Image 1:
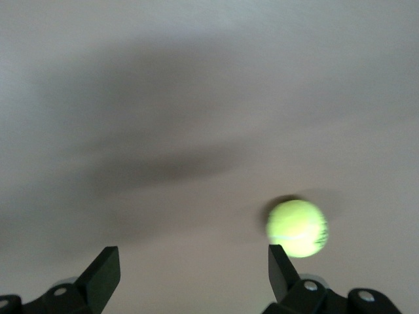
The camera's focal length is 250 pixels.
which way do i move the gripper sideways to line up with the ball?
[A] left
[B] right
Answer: B
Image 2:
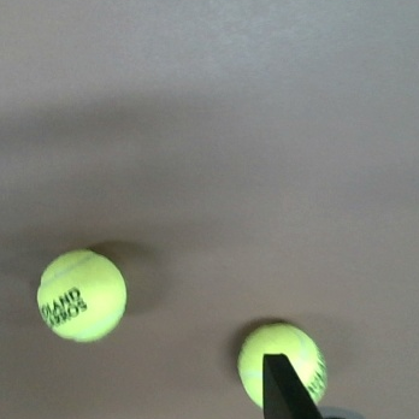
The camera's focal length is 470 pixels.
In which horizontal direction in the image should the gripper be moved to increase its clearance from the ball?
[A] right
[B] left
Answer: A
